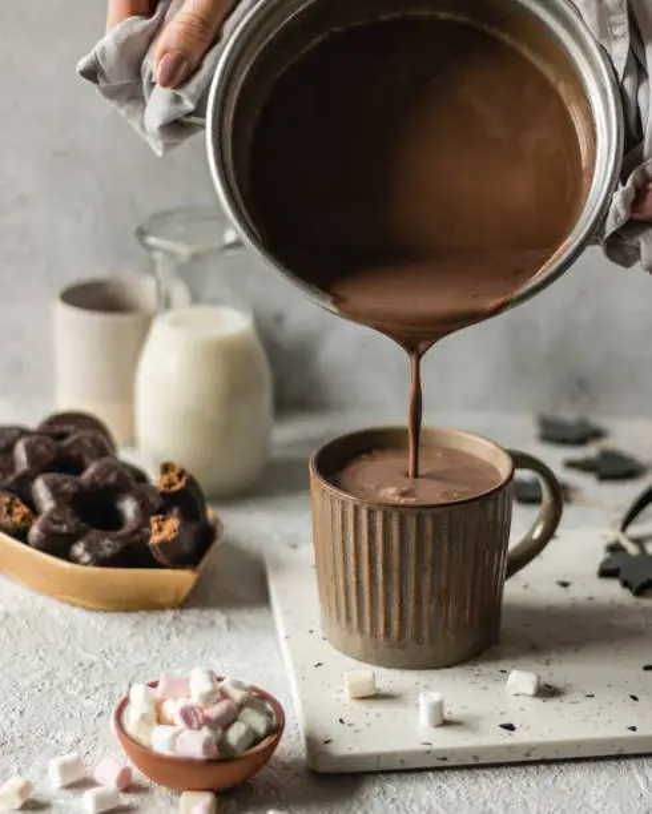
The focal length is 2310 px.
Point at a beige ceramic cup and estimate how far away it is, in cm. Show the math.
Pixel: (419, 556)
Endpoints: (324, 617), (552, 474)
Size in the image = √((552 - 324)² + (617 - 474)²) = 269 px
Physical size ≈ 12.2 cm
Distance = focal length · physical size / size in the image = 2310 · 12.2 / 269 = 104.8 cm
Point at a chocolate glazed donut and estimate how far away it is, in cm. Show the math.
Pixel: (95, 516)
Endpoints: (36, 507), (148, 523)
Size in the image = √((148 - 36)² + (523 - 507)²) = 113 px
Physical size ≈ 5.5 cm
Distance = focal length · physical size / size in the image = 2310 · 5.5 / 113 = 112.4 cm
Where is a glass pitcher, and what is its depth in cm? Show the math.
Pixel: (202, 358)
Endpoints: (189, 209), (216, 496)
Size in the image = √((216 - 189)² + (496 - 209)²) = 288 px
Physical size ≈ 15.7 cm
Distance = focal length · physical size / size in the image = 2310 · 15.7 / 288 = 125.9 cm
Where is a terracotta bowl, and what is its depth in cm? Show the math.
Pixel: (198, 768)
Endpoints: (131, 760), (273, 753)
Size in the image = √((273 - 131)² + (760 - 753)²) = 142 px
Physical size ≈ 5.9 cm
Distance = focal length · physical size / size in the image = 2310 · 5.9 / 142 = 96.0 cm
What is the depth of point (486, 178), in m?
1.035
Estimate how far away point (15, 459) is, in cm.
114.6
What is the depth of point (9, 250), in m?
1.359
